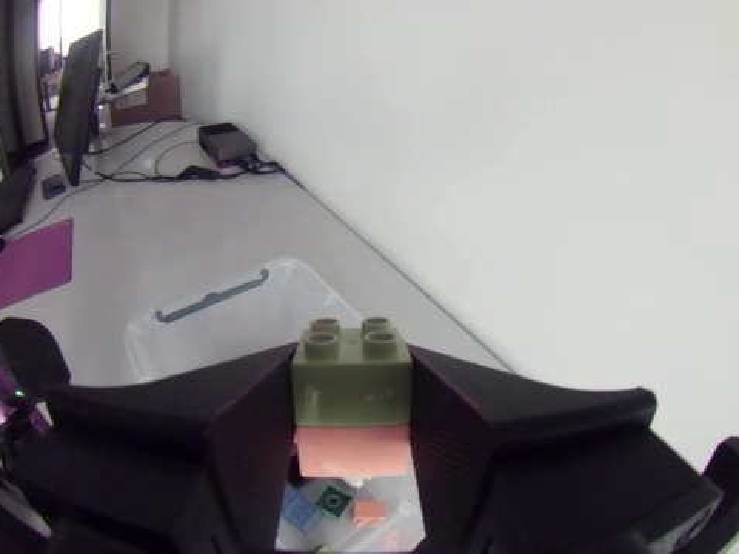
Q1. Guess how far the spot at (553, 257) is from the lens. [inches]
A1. Looks like 16.1 inches.

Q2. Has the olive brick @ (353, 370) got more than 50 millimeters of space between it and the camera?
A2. yes

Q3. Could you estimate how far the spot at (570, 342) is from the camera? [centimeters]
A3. It's about 42.1 centimeters away.

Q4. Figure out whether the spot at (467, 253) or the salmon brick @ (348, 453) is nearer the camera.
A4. The salmon brick @ (348, 453) is closest.

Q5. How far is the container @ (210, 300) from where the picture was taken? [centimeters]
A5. Estimated at 30.6 centimeters.

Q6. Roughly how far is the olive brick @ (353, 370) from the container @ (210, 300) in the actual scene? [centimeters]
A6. The distance is about 26.4 centimeters.

